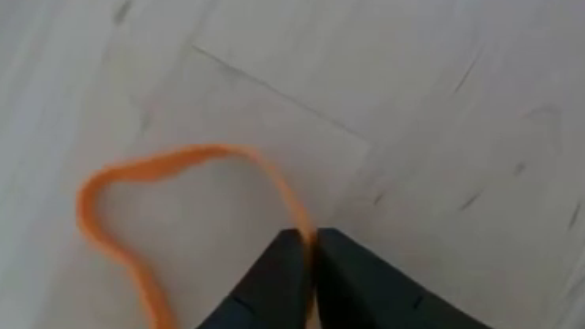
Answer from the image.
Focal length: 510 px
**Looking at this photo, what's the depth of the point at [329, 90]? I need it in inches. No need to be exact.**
4 inches

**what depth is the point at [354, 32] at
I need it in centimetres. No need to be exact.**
9 centimetres

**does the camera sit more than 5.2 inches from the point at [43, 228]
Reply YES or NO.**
NO

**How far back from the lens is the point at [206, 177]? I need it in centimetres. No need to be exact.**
9 centimetres

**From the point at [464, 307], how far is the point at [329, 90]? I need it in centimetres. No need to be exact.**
4 centimetres

